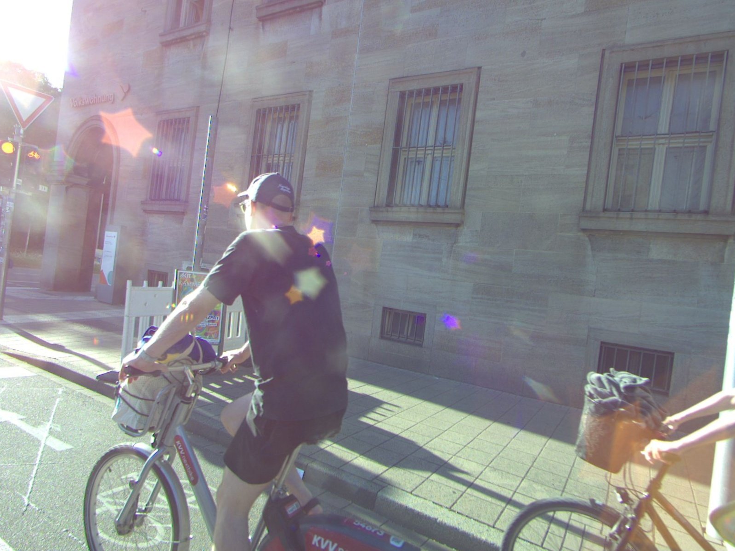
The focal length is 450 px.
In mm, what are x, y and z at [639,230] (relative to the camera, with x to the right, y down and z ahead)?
(3478, -547, 5844)

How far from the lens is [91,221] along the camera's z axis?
14.4 metres

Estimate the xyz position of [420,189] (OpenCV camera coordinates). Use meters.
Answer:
(0.92, -1.43, 7.94)

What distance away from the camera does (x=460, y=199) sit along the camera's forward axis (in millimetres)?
7160

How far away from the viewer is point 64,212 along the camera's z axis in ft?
44.6

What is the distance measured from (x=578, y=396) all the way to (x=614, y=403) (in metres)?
0.43

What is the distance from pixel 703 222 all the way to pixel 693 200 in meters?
0.34

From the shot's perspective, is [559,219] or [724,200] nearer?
[724,200]

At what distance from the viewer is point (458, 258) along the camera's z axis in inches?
281

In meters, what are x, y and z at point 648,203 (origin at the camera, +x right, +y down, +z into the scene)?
(3.77, -0.93, 6.14)

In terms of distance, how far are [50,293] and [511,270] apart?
13027mm

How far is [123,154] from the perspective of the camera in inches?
476

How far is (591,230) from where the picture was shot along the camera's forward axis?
6160mm

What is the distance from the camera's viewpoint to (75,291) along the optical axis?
45.9 feet

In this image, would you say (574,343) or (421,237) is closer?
(574,343)

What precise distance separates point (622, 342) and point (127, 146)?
12144 millimetres

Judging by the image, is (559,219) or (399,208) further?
(399,208)

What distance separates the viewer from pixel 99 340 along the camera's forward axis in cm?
749

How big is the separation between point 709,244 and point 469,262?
2982 mm

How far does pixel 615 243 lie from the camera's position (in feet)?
19.9

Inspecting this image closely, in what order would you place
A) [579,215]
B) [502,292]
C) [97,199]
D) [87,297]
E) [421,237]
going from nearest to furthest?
[579,215] → [502,292] → [421,237] → [87,297] → [97,199]

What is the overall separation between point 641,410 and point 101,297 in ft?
38.6

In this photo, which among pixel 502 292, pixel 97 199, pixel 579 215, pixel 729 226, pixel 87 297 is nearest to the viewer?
pixel 729 226
